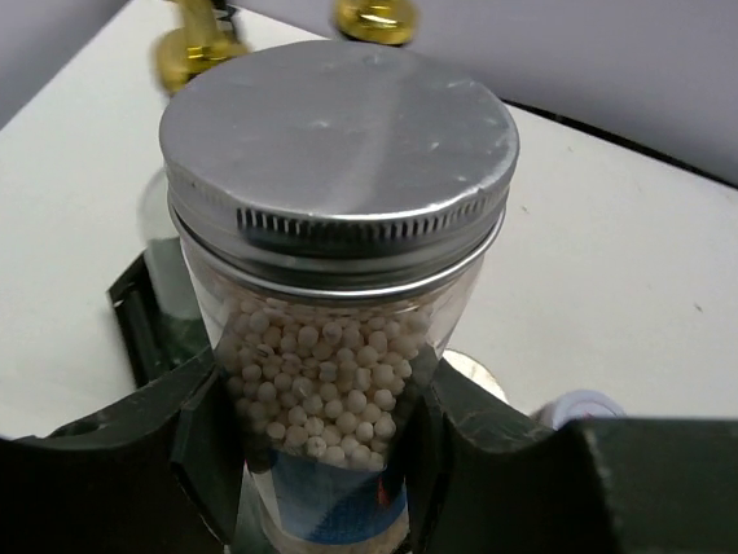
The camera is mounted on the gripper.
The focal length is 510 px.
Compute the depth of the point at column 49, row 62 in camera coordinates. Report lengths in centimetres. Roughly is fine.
53
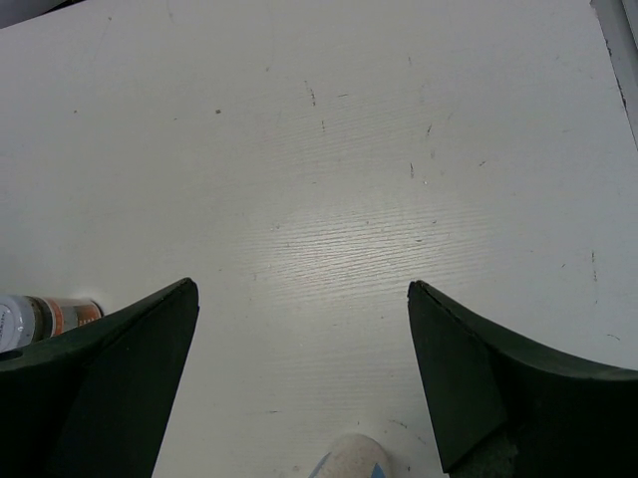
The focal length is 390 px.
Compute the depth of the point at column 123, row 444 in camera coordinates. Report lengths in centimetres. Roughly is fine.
9
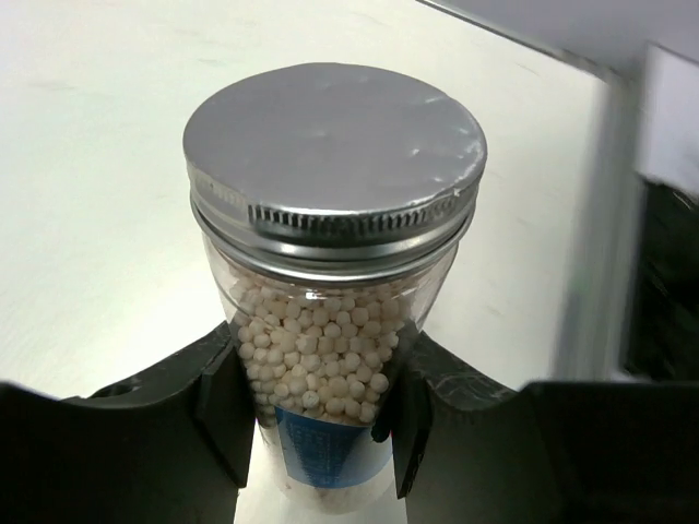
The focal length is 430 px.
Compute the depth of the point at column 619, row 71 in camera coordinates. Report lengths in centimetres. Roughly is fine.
51
